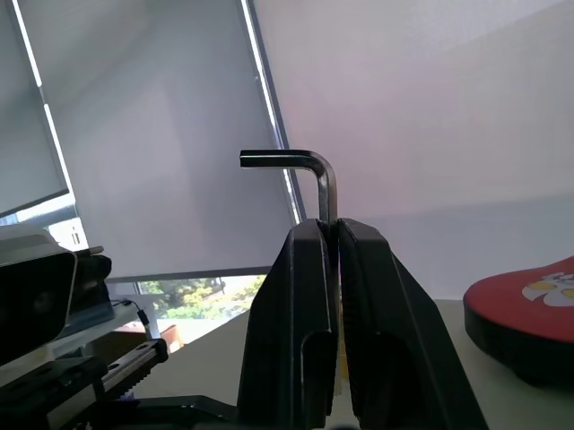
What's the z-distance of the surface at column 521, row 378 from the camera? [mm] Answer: It's about 373 mm away.
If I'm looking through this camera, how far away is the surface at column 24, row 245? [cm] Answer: It's 13.7 cm away.
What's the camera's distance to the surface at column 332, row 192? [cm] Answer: Looks like 9.5 cm.
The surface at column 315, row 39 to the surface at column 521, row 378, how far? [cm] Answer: Roughly 71.5 cm in a straight line.
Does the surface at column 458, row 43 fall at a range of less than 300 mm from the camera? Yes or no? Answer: No
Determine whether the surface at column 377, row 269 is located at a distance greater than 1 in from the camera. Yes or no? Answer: Yes
